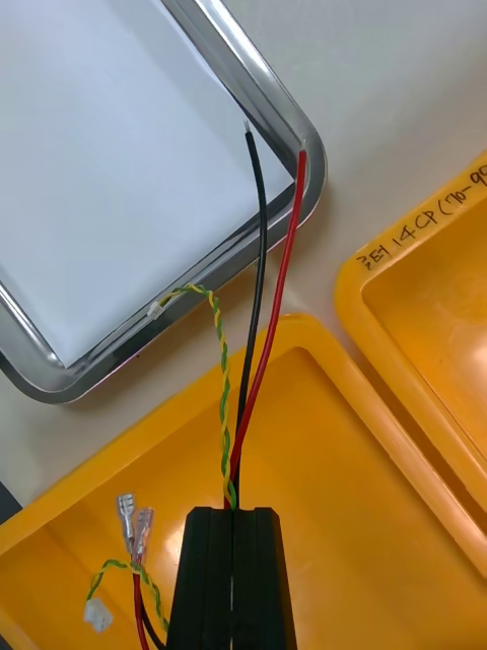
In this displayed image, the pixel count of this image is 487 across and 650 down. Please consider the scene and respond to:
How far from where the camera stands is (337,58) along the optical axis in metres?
0.239

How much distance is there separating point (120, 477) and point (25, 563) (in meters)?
0.095

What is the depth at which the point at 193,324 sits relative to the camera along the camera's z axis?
28.4 cm

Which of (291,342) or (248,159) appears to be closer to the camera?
(291,342)

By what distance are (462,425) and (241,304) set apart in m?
0.170

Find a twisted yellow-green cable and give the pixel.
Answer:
[224, 381]

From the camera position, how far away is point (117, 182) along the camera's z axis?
0.269m

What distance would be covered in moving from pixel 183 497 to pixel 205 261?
7.21 inches

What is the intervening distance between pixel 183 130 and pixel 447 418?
0.760ft

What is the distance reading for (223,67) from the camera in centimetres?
23.9

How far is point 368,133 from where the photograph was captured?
0.803ft

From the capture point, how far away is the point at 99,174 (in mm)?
270

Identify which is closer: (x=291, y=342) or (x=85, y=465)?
(x=291, y=342)

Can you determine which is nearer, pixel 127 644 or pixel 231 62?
pixel 231 62

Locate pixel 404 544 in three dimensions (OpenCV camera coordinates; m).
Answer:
(0.124, 0.161, 0.291)

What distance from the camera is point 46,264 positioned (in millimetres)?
289

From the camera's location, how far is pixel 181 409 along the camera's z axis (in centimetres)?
22.5

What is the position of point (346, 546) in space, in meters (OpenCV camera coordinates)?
(0.084, 0.166, 0.298)
